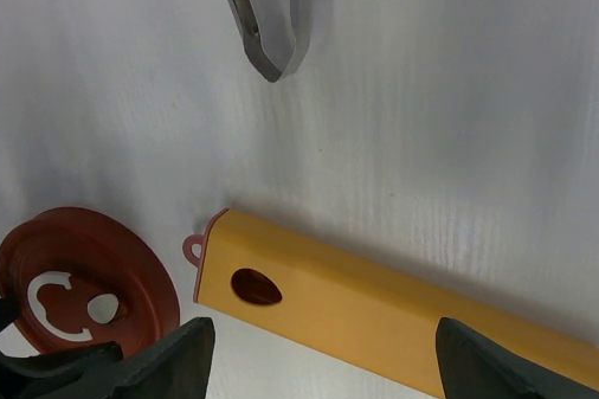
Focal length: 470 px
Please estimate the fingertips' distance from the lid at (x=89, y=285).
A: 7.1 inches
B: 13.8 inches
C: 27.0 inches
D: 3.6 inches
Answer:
A
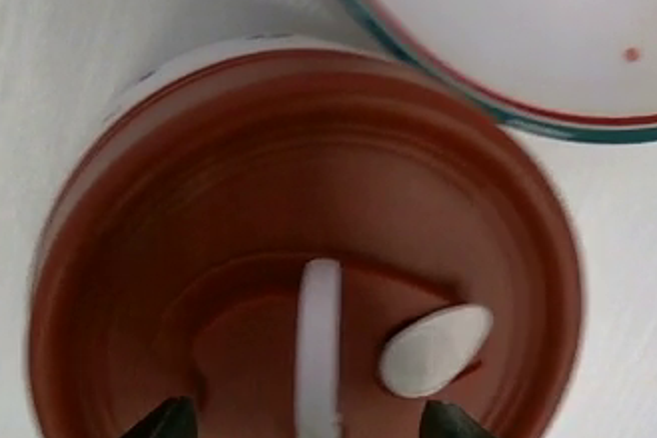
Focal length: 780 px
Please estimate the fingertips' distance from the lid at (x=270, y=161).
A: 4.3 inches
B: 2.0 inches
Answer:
B
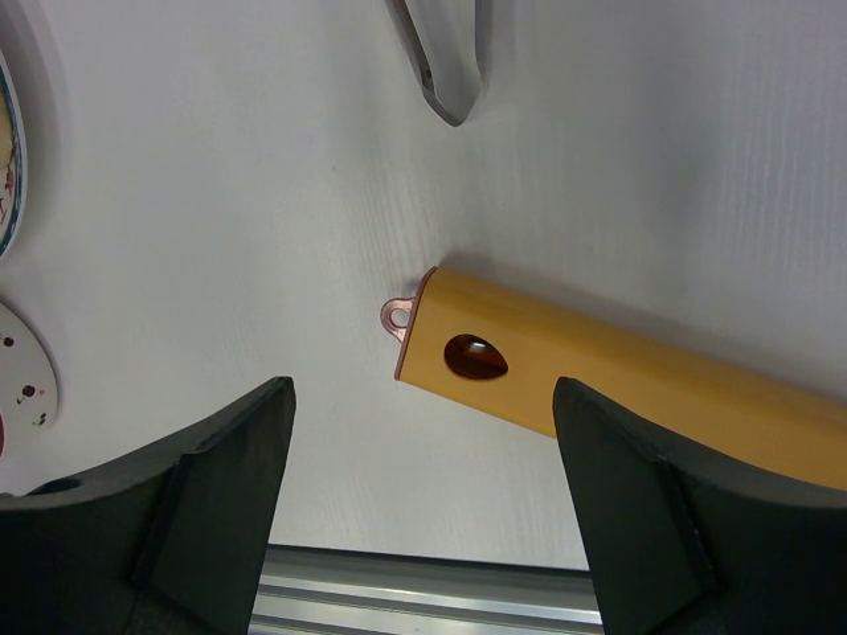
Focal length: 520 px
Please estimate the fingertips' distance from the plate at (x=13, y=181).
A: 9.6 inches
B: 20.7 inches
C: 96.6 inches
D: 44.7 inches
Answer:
A
